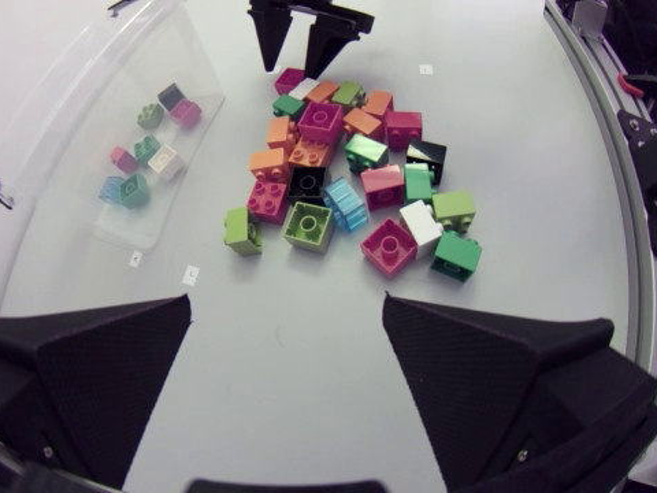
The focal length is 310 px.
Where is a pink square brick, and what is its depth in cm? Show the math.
Position in the image: (266, 203)
Edges: (265, 220), (271, 182)
Apparent span = sqrt((271 - 265)**2 + (220 - 182)**2) = 38 px
Actual span ~ 3.4 cm
Depth = focal length * actual span / apparent span = 310 * 3.4 / 38 = 27.7 cm
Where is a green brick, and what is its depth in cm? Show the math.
Position in the image: (308, 223)
Edges: (288, 221), (332, 232)
Apparent span = sqrt((332 - 288)**2 + (232 - 221)**2) = 45 px
Actual span ~ 3.7 cm
Depth = focal length * actual span / apparent span = 310 * 3.7 / 45 = 25.5 cm
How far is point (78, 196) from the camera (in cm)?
21.0
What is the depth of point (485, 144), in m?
0.243
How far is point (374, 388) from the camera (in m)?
0.195
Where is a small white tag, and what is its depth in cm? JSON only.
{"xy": [190, 275], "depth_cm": 28.5}
